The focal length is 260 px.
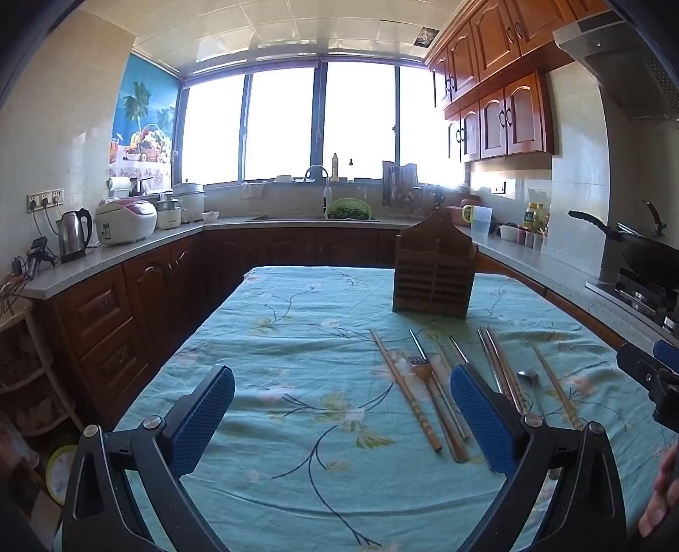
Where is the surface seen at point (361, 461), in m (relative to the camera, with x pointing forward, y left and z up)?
(0.205, -0.018, -0.155)

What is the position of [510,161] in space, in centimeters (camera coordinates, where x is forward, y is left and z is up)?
(123.8, -103.7, 80.0)

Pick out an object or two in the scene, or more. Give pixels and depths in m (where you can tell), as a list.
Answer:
- green basket (348, 210): 1.834 m
- fork (420, 367): 0.340 m
- kettle (74, 234)
- spoon (528, 376): 0.296 m
- rice cooker (125, 221): 0.863 m
- wooden utensil holder (433, 272): 0.468 m

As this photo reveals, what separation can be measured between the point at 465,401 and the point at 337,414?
196 millimetres

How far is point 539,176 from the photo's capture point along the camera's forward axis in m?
1.088

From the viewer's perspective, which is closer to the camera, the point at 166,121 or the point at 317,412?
the point at 317,412

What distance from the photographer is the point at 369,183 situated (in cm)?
206.4

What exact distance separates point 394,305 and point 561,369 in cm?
34.1

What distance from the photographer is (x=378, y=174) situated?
2176mm

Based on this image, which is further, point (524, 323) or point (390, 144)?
point (390, 144)

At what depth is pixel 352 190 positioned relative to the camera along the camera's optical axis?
2.074 metres

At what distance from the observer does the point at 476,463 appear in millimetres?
188

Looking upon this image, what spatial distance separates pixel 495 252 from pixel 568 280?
1.138 feet

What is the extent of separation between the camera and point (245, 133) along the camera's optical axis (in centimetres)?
197.8

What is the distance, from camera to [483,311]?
0.511m

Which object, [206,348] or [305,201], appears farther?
[305,201]

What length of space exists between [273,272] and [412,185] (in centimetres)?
169.9

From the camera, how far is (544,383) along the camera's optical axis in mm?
282
